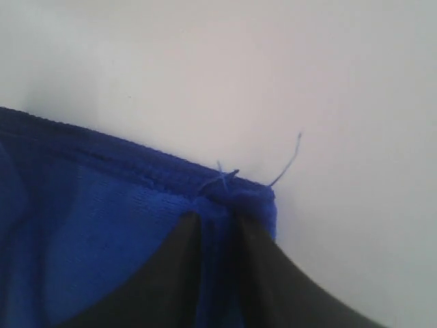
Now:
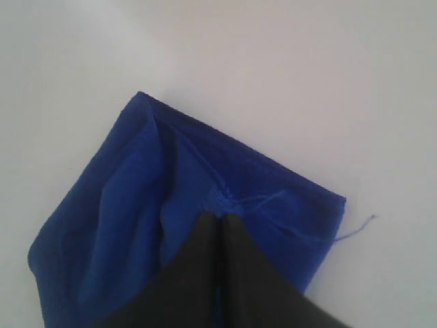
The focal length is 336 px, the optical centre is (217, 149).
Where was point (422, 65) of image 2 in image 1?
out of view
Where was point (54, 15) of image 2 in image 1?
out of view
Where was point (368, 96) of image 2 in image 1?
[283, 20]
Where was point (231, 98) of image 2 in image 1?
[107, 73]
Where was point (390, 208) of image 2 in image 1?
[347, 178]
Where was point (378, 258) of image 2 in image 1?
[346, 258]
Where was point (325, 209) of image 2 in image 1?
[254, 202]
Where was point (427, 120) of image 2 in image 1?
[374, 30]
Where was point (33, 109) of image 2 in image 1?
out of view
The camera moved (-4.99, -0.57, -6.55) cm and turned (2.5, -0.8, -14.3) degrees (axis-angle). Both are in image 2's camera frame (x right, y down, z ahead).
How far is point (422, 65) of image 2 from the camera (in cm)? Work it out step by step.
In image 1: out of view, so can't triangulate
Depth by eye ≈ 19.3 cm
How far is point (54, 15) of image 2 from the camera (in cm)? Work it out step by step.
In image 1: out of view, so can't triangulate
Depth by eye ≈ 31.4 cm
